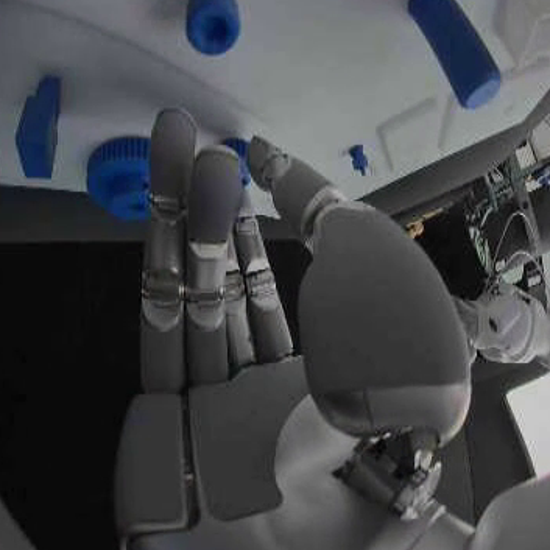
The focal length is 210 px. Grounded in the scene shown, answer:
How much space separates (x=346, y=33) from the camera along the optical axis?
0.181 feet

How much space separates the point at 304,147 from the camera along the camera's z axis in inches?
5.52

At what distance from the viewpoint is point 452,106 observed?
4.22 inches

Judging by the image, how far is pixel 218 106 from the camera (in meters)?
0.086

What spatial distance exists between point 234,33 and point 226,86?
0.044 m

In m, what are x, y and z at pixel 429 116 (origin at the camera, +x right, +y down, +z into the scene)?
(0.121, -0.097, 0.116)

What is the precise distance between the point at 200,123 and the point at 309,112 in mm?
62

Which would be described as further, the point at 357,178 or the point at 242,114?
the point at 357,178

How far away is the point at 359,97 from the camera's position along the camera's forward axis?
96mm

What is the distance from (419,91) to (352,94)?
5.1 cm

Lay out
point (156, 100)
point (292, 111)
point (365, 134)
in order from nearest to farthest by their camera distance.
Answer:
1. point (156, 100)
2. point (292, 111)
3. point (365, 134)

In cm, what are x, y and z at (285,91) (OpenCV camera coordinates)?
(0.4, -7.0, 8.5)

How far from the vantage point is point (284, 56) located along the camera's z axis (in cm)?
6.4

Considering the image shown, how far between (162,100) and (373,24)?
3.66 inches

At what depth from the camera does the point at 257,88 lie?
7.9 cm

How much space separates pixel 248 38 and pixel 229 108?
3.7 centimetres

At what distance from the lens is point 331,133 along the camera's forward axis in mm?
129

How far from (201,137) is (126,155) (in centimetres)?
4.2

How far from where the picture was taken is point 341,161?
0.175 m

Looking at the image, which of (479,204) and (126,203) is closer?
(126,203)

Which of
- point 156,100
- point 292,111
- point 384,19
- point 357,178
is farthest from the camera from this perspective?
point 357,178

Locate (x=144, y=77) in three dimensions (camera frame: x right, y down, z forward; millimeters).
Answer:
(-54, -60, 59)

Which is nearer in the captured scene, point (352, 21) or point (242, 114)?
point (352, 21)
